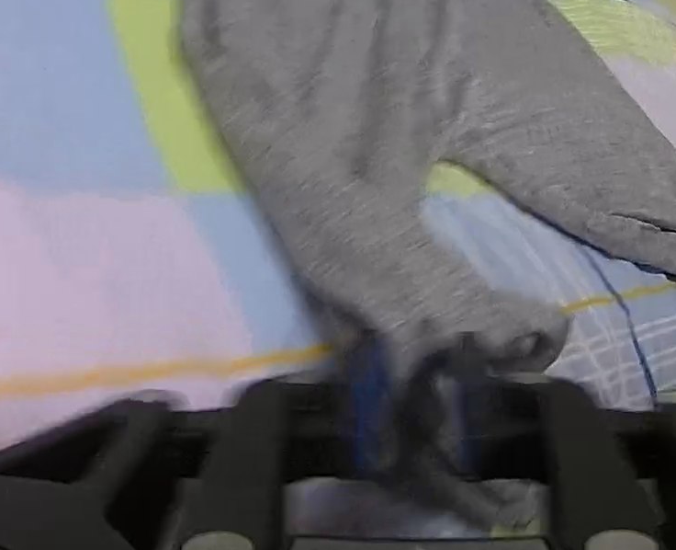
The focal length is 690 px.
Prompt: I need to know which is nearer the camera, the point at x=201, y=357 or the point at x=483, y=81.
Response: point at x=201, y=357

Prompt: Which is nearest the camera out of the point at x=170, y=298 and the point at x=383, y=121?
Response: point at x=170, y=298

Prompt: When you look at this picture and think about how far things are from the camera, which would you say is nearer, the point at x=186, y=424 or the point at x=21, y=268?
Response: point at x=186, y=424

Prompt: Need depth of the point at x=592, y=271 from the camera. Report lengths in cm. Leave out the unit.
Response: 26.4

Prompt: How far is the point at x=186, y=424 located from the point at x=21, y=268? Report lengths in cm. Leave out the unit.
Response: 10.6

